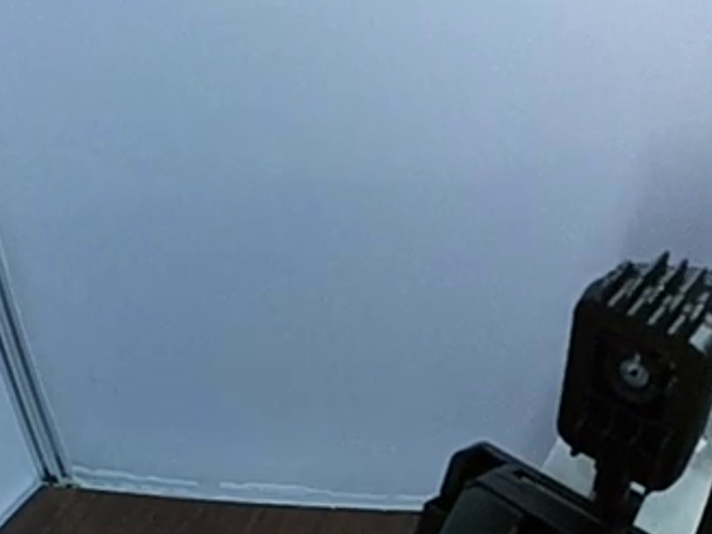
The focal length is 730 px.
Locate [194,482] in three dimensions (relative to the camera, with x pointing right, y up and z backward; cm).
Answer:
(-18.7, -24.8, -81.0)

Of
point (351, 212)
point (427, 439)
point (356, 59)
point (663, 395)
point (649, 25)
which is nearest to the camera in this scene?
point (663, 395)

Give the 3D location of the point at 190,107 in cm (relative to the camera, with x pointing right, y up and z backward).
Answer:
(-15.7, 15.2, -67.7)

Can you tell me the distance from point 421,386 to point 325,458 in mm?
143

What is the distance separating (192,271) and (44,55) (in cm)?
27.8

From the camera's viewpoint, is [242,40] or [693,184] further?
[242,40]

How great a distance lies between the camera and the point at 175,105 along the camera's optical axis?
681 mm

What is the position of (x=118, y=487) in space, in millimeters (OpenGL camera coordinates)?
(-286, -263, -825)

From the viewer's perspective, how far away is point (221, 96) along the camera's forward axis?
66.7 cm

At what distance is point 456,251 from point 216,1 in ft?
1.040

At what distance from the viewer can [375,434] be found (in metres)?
0.740

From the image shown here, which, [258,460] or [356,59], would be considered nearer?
[356,59]

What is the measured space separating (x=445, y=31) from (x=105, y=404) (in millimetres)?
566

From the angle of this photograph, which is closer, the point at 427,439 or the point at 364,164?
the point at 364,164

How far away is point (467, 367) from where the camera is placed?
0.689 meters

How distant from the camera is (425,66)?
2.002ft

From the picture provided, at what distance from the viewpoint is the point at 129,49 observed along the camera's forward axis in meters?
0.674

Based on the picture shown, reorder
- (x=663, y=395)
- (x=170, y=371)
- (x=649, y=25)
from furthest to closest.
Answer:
(x=170, y=371) → (x=649, y=25) → (x=663, y=395)

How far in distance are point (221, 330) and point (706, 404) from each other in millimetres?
639

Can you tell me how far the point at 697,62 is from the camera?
1.800 ft

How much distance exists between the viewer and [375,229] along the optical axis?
2.198 ft

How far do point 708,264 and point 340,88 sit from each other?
1.181 feet

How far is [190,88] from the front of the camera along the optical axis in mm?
671
